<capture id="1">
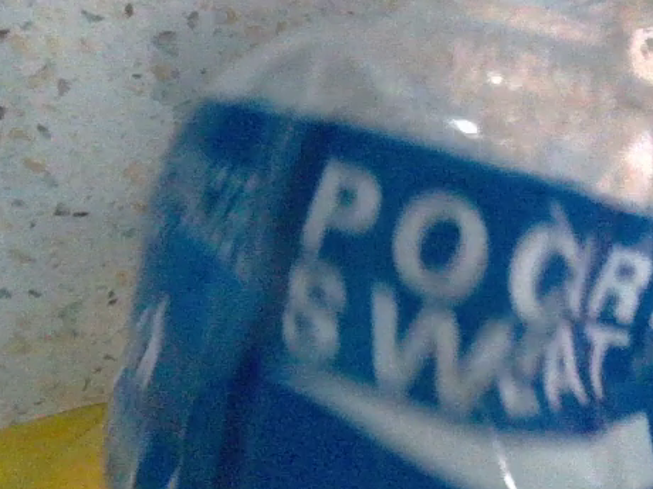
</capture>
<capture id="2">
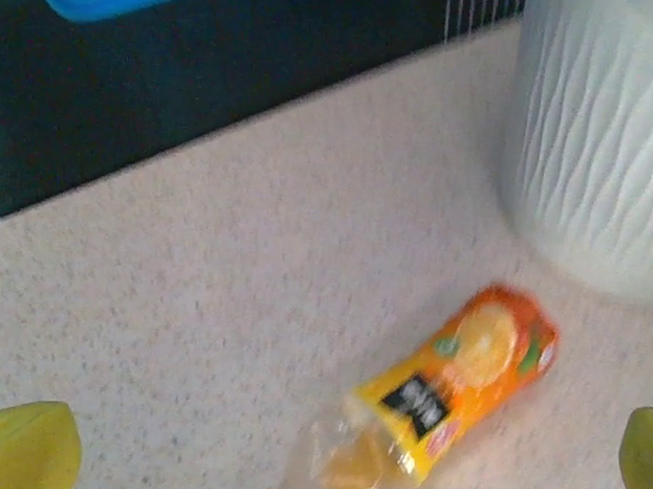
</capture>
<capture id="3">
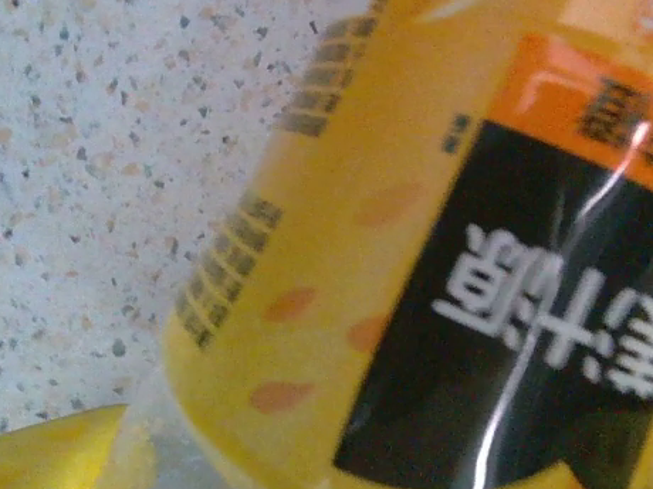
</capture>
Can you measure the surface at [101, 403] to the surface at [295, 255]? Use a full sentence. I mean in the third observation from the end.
The distance separating the surface at [101, 403] and the surface at [295, 255] is roughly 5.2 cm.
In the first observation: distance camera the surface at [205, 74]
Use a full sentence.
From where the picture was taken, the surface at [205, 74] is about 8.6 cm away.
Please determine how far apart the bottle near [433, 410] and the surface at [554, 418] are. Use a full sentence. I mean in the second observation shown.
A straight line from the bottle near [433, 410] to the surface at [554, 418] would be 10.2 cm long.
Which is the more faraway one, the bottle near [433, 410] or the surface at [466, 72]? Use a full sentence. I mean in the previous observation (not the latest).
Checking the bottle near [433, 410] against the surface at [466, 72], the farther from the camera turns out to be the surface at [466, 72].
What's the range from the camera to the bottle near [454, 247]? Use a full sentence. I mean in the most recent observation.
The camera's distance to the bottle near [454, 247] comes out to 5.4 cm.
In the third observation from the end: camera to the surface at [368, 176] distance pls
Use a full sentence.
The camera is separated from the surface at [368, 176] by 7.0 cm.
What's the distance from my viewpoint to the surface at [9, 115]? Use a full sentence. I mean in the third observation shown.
The surface at [9, 115] appears at a camera distance of 11.4 cm.
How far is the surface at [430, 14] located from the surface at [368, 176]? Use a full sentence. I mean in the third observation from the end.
A straight line from the surface at [430, 14] to the surface at [368, 176] would be 3.3 cm long.
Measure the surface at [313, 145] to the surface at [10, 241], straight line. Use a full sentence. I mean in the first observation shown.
In the real scene, the surface at [313, 145] and the surface at [10, 241] are separated by 5.3 cm, point to point.
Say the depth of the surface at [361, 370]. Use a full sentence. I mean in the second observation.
Relative to the camera, the surface at [361, 370] sits at a depth of 37.5 cm.
